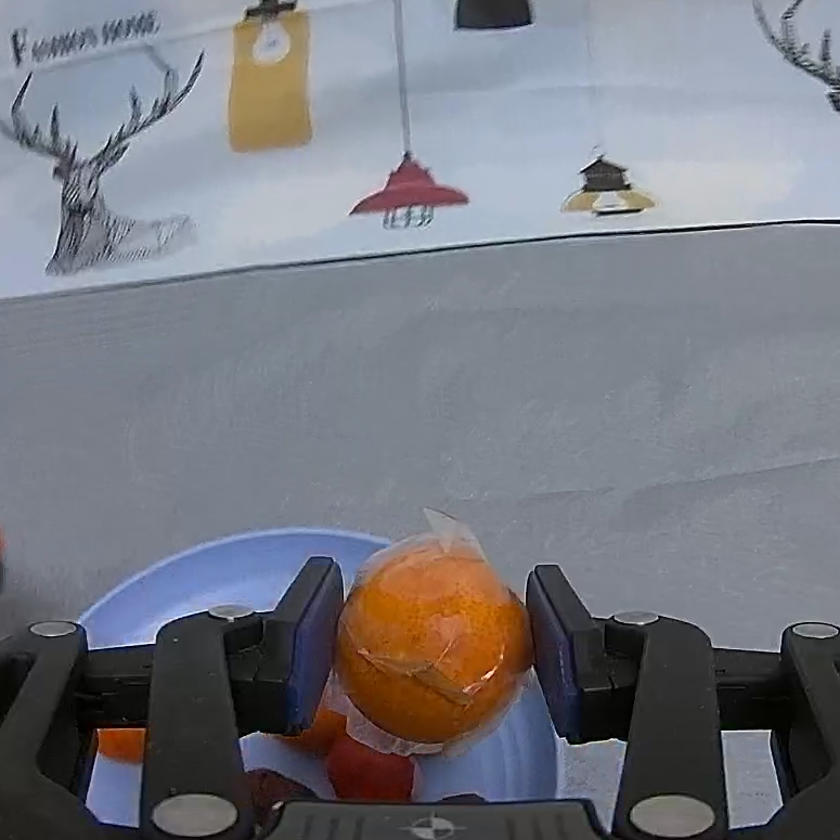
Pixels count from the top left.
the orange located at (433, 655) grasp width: 0.031 meters
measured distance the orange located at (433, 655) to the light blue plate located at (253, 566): 0.211 meters
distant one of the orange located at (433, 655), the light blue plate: the light blue plate
